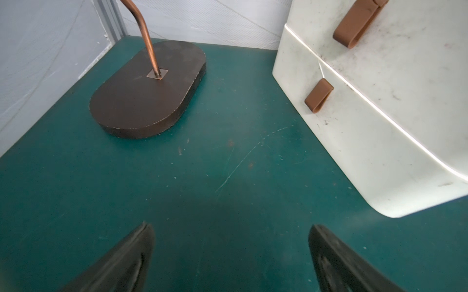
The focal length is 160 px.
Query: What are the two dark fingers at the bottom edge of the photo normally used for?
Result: They are normally used for gripping and picking up objects.
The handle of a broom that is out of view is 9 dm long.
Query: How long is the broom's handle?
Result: The broom's handle is 9 dm long.
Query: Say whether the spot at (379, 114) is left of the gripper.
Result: no
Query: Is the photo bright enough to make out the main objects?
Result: Yes, the lighting is bright enough to see the main objects clearly.
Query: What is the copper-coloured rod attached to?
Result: It is attached to the top of a dark, flat base with rounded ends.
